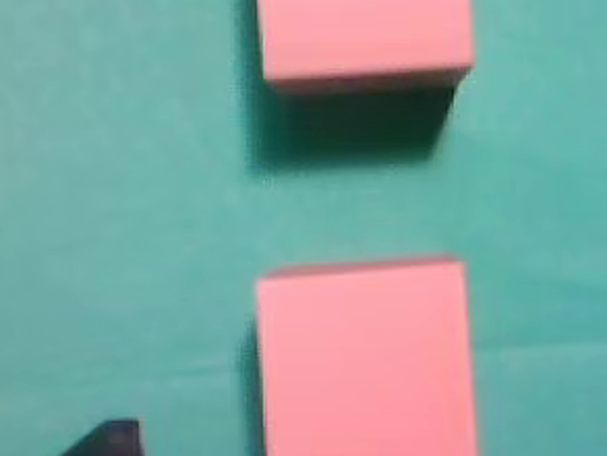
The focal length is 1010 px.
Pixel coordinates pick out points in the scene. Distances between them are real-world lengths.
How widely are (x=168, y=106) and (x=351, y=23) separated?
46 mm

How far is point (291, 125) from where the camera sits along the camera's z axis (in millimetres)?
175

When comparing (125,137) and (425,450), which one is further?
(125,137)

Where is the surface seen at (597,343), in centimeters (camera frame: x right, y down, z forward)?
(5.1, 2.0, 17.2)

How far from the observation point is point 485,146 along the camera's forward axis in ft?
0.564

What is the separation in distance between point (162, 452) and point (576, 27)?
102mm

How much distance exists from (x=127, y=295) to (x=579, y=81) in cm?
8.5

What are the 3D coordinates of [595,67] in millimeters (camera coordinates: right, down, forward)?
(50, -28, 170)

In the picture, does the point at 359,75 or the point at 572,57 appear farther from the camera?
the point at 572,57

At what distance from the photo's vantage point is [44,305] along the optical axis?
181 millimetres

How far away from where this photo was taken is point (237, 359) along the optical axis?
0.178 metres

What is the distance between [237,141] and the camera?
17.6 cm

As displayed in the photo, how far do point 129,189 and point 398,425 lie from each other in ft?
0.213

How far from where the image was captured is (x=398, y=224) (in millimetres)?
174

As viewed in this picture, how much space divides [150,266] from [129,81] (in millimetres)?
31

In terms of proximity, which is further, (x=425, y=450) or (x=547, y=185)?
(x=547, y=185)

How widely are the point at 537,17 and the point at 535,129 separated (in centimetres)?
1.9

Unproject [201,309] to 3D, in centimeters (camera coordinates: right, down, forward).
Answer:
(-1.7, 1.4, 17.8)

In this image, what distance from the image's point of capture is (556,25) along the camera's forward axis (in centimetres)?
17.0

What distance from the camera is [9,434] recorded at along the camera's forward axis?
182mm

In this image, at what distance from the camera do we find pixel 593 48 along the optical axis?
17.0 centimetres
